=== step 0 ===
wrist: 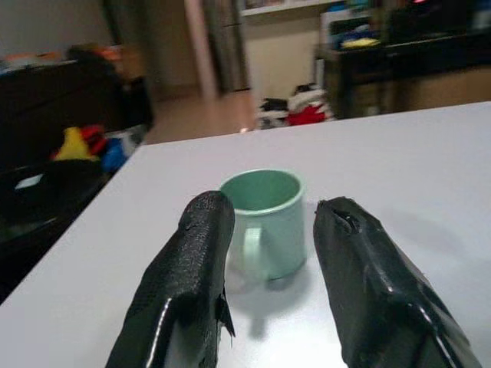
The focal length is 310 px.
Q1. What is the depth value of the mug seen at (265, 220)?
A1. Roughly 27.4 centimetres from the viewpoint.

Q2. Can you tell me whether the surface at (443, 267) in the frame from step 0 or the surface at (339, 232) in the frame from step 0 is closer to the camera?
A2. The closer one is the surface at (339, 232) in the frame from step 0.

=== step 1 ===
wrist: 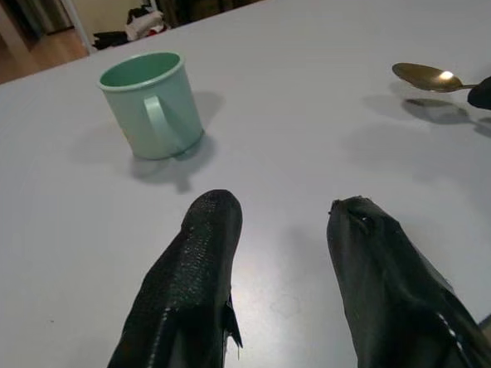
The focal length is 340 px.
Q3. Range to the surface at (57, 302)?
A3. Around 23.4 centimetres.

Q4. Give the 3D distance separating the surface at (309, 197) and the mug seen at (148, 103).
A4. It's about 15.1 centimetres.

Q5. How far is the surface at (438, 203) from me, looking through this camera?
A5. Close to 23.6 centimetres.

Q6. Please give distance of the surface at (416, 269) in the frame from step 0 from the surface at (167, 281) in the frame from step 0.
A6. It's about 5.1 centimetres.

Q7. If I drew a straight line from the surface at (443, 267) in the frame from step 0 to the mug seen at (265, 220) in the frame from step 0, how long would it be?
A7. My estimate is 17.1 centimetres.

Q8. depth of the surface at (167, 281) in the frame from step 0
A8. The camera is 6.1 centimetres from the surface at (167, 281) in the frame from step 0.

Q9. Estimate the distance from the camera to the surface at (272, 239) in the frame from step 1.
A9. Close to 23.9 centimetres.

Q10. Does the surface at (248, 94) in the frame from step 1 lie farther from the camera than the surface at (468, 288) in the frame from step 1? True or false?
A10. True

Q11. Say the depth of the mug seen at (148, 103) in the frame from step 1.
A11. I'd estimate 28.2 centimetres.

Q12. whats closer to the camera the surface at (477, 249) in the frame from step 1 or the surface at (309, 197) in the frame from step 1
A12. The surface at (477, 249) in the frame from step 1 is in front.

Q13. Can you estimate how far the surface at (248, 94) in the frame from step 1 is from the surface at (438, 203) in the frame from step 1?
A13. Around 25.1 centimetres, point to point.

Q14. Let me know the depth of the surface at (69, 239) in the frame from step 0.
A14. The depth is 41.6 centimetres.

